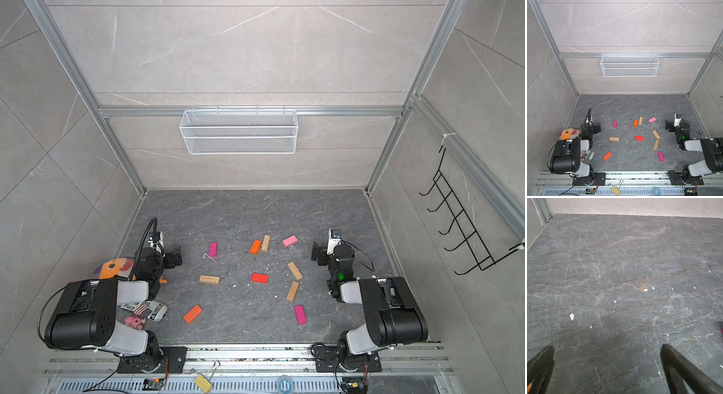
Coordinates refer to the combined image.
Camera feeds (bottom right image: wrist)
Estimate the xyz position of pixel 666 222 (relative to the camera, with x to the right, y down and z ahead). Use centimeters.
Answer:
(12.0, -20.2, 34.0)

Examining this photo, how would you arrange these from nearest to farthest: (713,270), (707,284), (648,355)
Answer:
(648,355) → (707,284) → (713,270)

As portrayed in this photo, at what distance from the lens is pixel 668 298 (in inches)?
7.76

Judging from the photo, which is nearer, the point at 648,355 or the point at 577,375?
the point at 577,375

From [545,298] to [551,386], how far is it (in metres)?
0.119

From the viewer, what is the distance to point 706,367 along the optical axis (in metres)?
0.152

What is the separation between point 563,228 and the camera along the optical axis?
0.930ft

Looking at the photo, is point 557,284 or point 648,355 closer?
point 648,355

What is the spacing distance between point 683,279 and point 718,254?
12.5 centimetres

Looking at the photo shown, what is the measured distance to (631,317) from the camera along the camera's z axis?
17.1cm

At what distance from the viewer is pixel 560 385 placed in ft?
0.384

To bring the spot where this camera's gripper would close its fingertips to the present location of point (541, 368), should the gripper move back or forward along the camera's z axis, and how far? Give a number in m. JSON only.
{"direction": "back", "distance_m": 0.023}

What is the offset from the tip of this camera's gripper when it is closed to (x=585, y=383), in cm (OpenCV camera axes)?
(-3.1, 4.6, 2.7)

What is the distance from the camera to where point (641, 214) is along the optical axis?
365 mm

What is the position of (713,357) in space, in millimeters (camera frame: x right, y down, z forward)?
(107, 71, 159)

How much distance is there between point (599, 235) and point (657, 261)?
0.521ft

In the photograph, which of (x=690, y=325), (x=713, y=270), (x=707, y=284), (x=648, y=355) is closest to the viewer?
(x=648, y=355)

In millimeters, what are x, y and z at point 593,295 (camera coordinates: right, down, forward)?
(-55, -2, 183)

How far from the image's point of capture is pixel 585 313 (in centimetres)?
16.4

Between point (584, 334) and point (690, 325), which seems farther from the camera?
point (690, 325)

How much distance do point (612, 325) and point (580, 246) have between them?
19.7 cm

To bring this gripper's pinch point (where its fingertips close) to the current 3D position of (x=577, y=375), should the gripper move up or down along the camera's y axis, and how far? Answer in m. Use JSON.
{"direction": "down", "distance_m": 0.041}

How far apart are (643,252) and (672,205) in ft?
0.736

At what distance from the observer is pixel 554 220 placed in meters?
0.302

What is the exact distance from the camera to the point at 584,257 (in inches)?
9.05

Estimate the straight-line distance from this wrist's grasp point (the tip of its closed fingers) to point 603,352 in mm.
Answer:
52

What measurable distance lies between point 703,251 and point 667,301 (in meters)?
0.169
